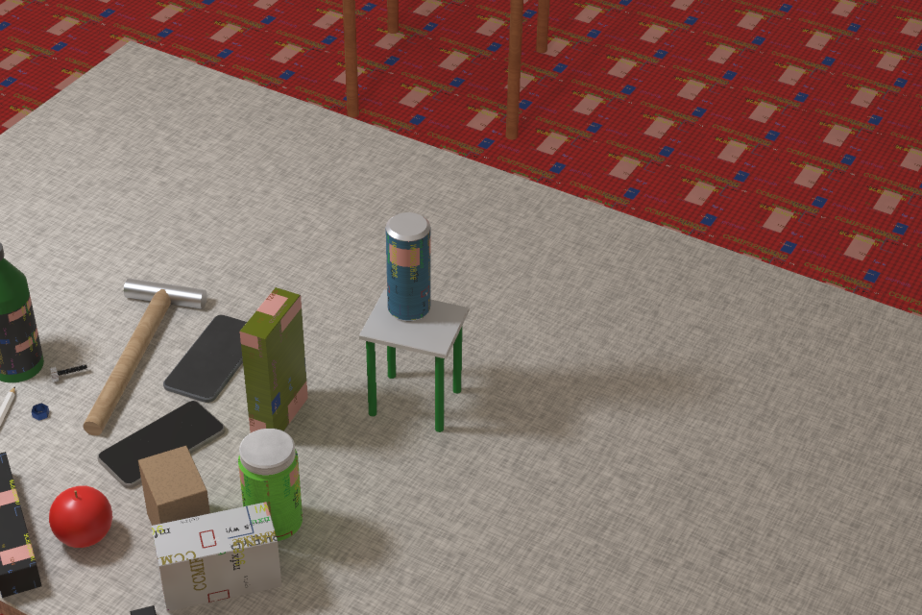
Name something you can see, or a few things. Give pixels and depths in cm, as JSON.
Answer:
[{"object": "phone", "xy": [208, 361], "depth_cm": 213.0}, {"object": "hammer", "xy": [139, 341], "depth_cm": 213.5}]

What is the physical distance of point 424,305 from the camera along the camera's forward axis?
78.23 inches

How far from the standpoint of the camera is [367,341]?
1.99m

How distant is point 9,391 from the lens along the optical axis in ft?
6.83

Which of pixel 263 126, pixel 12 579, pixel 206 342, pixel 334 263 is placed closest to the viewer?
pixel 12 579

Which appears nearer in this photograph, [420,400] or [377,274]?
[420,400]

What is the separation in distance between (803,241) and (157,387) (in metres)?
1.79

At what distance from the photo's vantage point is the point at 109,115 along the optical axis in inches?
101.01

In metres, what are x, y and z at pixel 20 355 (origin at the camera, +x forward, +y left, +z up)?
(2.082, 0.563, -0.061)

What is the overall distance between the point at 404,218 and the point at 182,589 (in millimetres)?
500

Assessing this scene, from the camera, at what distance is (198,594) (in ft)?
6.00

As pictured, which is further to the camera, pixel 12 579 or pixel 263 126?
pixel 263 126

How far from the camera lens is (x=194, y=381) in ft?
6.89

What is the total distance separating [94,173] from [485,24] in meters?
1.86

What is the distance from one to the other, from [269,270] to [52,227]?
335 millimetres

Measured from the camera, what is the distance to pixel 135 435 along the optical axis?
2027 millimetres

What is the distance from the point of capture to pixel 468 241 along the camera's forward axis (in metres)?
2.34

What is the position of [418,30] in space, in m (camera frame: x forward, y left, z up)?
(4.106, 0.108, 0.699)
